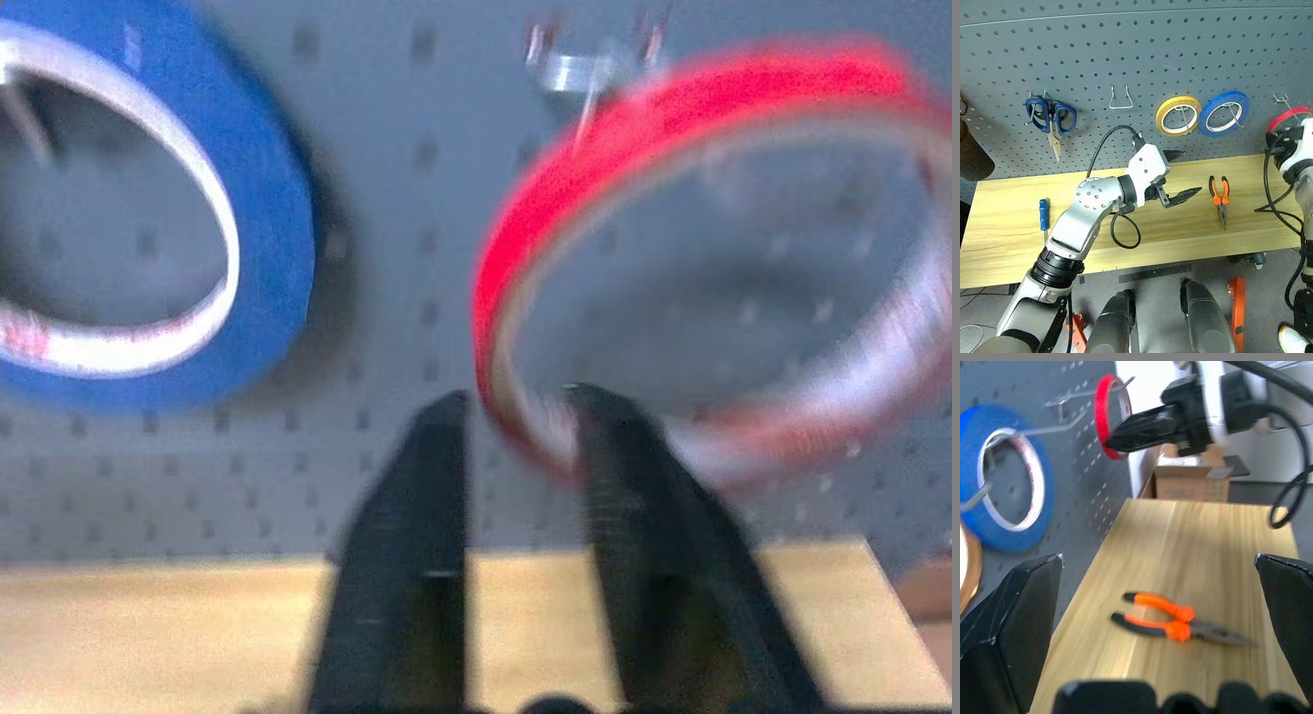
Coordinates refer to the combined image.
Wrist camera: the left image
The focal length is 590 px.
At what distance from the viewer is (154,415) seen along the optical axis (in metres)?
0.193

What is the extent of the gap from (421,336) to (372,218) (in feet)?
0.140

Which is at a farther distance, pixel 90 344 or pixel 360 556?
pixel 90 344

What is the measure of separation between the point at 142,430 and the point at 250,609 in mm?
99

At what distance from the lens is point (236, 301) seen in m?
0.154

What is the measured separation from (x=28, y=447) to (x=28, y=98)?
13.5 centimetres

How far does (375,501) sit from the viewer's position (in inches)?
2.90

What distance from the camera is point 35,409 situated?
0.613 ft

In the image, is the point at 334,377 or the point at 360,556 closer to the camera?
the point at 360,556

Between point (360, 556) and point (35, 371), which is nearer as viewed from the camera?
point (360, 556)

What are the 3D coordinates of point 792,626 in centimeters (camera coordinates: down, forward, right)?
(2.9, 6.2, 3.4)

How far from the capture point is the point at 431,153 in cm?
14.2

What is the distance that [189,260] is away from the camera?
0.506 ft

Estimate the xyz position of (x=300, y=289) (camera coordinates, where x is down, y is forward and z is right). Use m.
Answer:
(-0.017, 0.154, -0.044)

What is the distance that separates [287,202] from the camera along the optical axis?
0.454 feet

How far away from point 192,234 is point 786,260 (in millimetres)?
162

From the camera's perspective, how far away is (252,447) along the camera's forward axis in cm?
21.3

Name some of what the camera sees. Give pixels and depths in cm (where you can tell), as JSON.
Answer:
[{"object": "blue roll", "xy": [224, 298]}, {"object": "red tape", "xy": [699, 267], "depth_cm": 16.5}]
